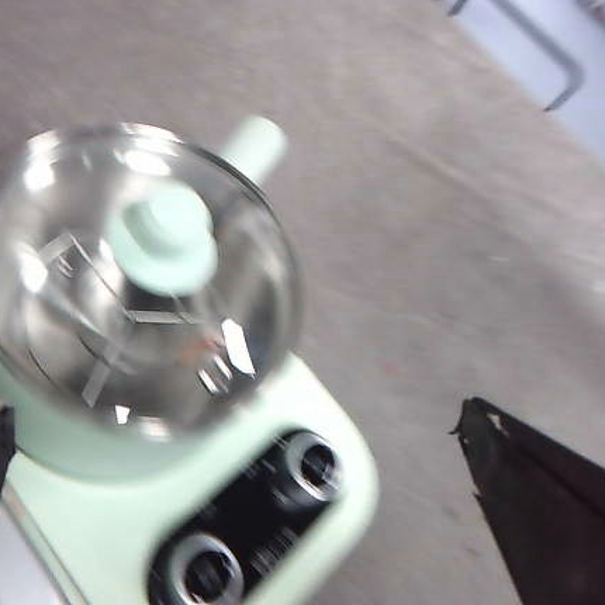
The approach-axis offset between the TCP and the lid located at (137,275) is 15cm.
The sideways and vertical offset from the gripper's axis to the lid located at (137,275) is 4cm left and 3cm down.
